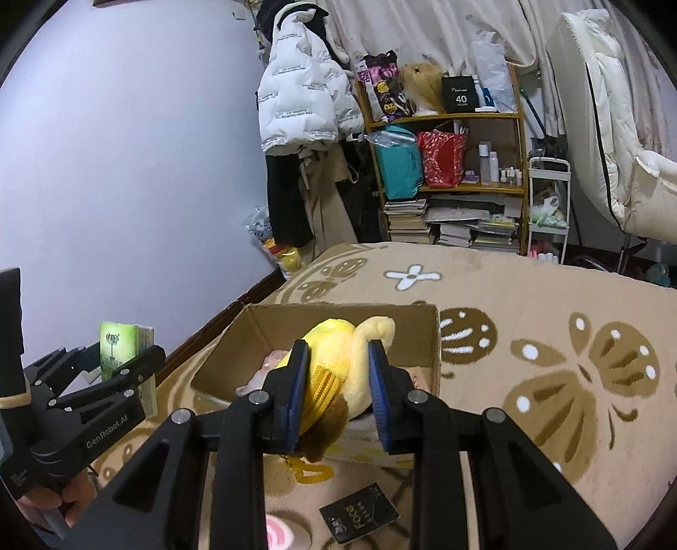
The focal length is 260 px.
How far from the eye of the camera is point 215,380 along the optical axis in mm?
267

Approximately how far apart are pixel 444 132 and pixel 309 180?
64.0cm

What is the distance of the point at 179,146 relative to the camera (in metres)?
0.902

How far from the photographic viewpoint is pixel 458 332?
35.1 centimetres

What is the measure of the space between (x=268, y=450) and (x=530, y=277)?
53.2 centimetres

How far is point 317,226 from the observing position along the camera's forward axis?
49.15 inches

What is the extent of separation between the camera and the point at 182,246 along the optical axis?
102.3 centimetres

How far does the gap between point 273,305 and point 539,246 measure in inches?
46.92

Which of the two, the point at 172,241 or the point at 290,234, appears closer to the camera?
the point at 172,241

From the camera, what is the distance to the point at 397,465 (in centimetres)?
21.1

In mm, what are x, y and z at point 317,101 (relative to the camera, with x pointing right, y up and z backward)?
(-74, 659, -793)

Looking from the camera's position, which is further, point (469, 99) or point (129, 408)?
point (469, 99)

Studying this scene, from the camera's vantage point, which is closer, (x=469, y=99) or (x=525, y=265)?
(x=525, y=265)

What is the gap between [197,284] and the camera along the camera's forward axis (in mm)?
1116

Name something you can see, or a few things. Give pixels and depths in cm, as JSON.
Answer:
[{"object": "tan patterned rug", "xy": [550, 339], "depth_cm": 28.2}, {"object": "yellow plush toy", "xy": [339, 351], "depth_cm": 11.9}]

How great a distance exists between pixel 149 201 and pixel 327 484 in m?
1.153

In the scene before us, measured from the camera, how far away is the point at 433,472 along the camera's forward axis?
46mm

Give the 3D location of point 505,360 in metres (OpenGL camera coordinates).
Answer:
(0.226, -0.107, -0.285)
